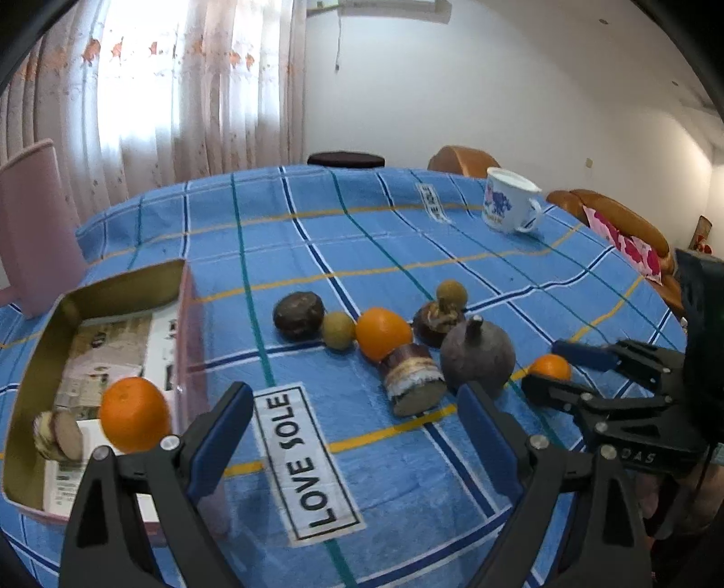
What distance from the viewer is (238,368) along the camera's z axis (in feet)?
0.564

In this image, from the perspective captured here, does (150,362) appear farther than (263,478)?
Yes

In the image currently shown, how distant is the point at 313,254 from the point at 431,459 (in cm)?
23.3

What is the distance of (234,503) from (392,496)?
8.0cm

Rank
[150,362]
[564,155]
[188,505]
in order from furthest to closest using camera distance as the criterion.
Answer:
[564,155] > [150,362] > [188,505]

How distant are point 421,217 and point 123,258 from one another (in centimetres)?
44.9

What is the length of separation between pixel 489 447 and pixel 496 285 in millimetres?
235

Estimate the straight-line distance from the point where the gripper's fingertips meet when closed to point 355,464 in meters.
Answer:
0.047

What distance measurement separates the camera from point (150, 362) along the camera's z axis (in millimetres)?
163

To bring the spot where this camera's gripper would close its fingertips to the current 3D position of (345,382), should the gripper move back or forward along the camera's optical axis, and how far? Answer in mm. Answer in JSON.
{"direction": "forward", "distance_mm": 41}

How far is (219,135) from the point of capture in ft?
3.775

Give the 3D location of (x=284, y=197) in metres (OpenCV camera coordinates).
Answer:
(-0.101, -0.163, 0.371)

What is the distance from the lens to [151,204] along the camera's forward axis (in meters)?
0.311

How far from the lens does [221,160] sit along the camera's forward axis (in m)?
1.243

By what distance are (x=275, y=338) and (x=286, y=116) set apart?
2.236 meters

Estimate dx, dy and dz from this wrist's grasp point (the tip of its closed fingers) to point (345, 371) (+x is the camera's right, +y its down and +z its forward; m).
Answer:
(-0.005, 0.006, 0.048)

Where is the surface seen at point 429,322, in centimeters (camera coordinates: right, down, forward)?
(5.5, 1.0, 19.9)

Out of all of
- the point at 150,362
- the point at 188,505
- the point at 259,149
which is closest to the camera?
the point at 188,505

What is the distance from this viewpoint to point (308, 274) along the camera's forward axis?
0.262 meters

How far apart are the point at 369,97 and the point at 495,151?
1.229m

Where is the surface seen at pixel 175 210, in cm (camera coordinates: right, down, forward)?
(-26.0, -14.5, 32.3)

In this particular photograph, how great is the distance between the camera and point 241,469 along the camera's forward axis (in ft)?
0.393

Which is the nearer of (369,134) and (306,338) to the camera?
(306,338)

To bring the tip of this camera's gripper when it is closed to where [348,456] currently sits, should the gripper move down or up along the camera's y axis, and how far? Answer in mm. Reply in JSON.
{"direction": "down", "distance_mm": 43}

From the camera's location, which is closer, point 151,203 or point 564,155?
point 151,203

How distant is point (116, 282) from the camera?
176 millimetres

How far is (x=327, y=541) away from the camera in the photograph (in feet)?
0.312
